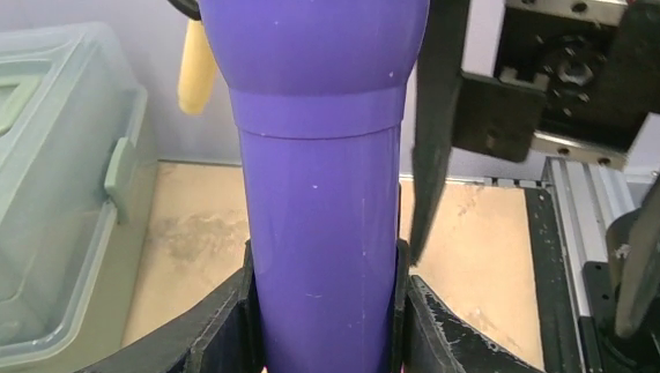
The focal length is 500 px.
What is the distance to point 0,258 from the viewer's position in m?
0.35

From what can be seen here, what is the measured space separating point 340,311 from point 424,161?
12.3cm

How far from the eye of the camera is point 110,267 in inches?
18.84

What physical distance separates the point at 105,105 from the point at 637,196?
0.65 metres

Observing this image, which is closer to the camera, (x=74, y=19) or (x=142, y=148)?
(x=142, y=148)

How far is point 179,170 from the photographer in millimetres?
737

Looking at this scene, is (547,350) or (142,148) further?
(142,148)

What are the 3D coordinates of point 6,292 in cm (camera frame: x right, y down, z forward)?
(-22.6, 7.4, 35.6)

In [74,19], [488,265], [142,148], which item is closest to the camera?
[488,265]

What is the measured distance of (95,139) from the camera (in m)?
0.52

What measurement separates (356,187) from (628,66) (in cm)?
15.7

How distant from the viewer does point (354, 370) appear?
116mm

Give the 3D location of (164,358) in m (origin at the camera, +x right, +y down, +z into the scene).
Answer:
(-0.027, 0.029, 0.083)

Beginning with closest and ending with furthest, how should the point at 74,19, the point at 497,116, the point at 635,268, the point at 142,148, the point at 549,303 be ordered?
the point at 635,268 < the point at 497,116 < the point at 549,303 < the point at 142,148 < the point at 74,19

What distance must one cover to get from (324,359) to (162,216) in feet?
1.92

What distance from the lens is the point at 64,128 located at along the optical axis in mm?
465

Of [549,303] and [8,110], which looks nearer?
[8,110]

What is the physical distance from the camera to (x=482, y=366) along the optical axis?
0.253 feet

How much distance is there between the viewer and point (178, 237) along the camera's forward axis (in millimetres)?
624

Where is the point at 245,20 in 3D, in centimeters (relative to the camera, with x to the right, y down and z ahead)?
(-1.4, -2.8, 8.6)

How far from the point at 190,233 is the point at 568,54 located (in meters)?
0.51

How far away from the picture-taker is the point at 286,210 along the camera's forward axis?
0.10 m

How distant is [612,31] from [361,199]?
15.4 cm
